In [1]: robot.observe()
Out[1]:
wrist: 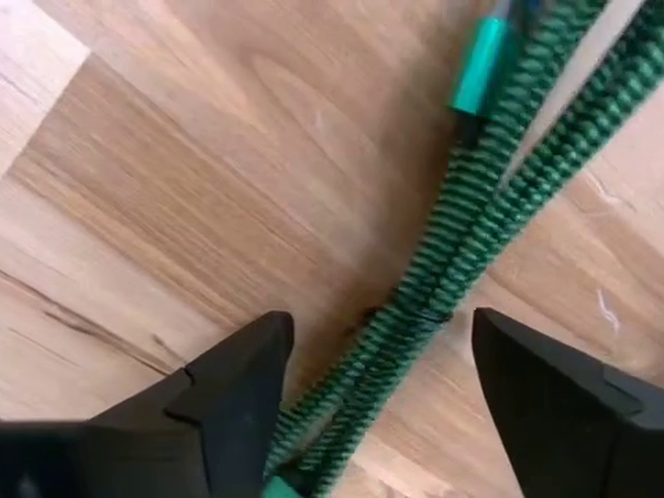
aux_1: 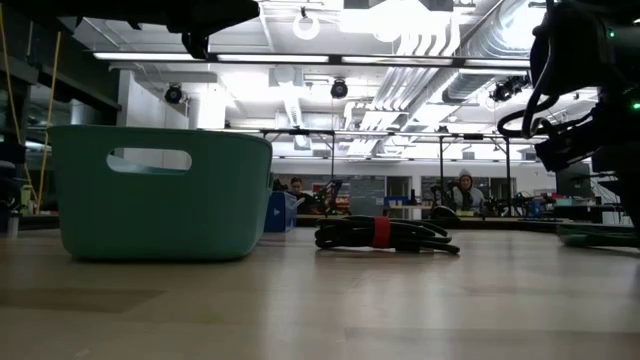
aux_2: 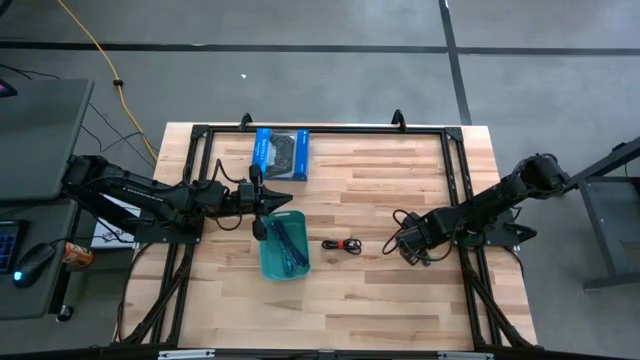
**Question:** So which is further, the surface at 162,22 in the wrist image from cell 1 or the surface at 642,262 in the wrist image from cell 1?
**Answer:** The surface at 642,262 in the wrist image from cell 1.

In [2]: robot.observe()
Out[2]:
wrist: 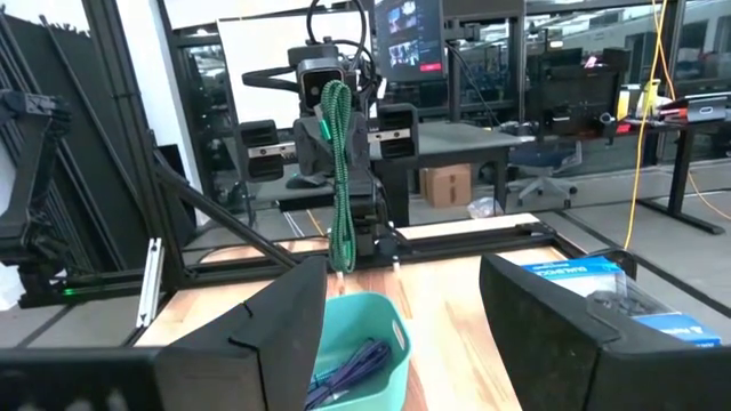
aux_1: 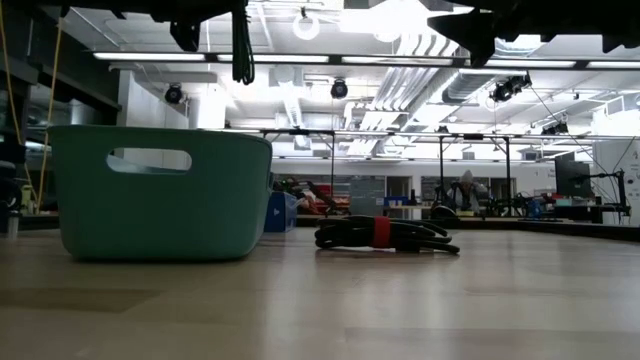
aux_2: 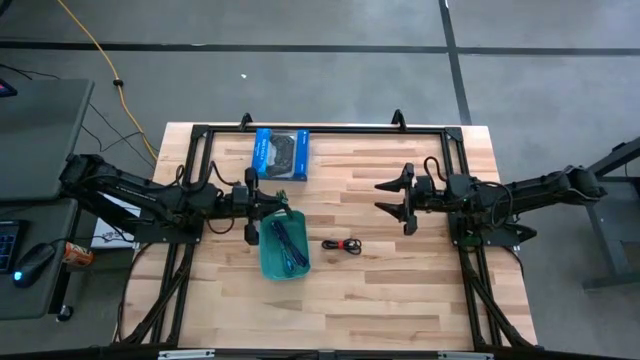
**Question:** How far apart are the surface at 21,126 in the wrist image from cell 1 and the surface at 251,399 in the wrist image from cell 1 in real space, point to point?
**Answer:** About 6.7 cm.

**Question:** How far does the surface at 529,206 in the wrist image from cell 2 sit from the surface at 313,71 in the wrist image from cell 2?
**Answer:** About 316.5 cm.

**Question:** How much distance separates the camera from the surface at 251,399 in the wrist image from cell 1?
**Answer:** About 7.7 cm.

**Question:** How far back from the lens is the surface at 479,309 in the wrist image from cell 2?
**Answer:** About 53.9 cm.

